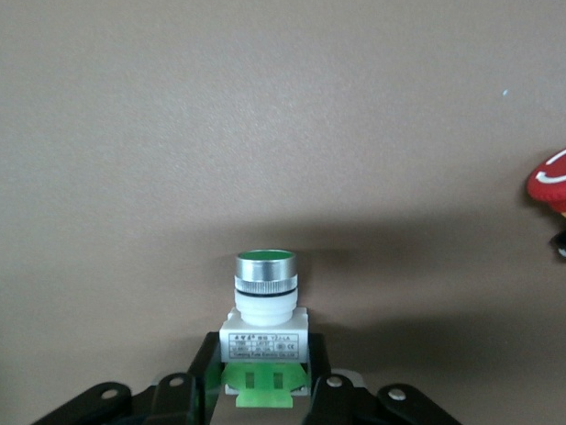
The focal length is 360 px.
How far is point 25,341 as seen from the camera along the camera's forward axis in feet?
0.591

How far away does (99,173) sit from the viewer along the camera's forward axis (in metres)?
0.172

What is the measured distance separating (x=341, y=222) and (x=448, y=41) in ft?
0.310

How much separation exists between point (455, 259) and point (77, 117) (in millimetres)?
192

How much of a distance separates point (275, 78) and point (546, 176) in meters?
0.125

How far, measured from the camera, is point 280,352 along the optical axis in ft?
0.482

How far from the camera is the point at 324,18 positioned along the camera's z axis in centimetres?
16.2

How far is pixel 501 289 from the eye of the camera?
0.166 meters

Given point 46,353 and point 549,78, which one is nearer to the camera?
point 549,78

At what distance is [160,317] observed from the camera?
17.6 cm

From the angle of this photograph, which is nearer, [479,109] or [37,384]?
[479,109]

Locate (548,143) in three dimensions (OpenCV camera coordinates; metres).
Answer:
(0.121, -0.031, 0.160)

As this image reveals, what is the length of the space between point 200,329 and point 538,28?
0.209m

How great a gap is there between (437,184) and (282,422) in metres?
0.140

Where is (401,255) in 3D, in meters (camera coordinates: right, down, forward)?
(0.056, 0.020, 0.168)

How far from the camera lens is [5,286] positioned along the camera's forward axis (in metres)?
0.179

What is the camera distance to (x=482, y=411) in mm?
171

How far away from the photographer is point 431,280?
16.8 cm

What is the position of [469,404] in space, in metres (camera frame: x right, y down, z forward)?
(0.092, 0.095, 0.171)

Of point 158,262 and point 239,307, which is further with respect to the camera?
point 158,262

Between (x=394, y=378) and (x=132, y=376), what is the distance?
0.433ft
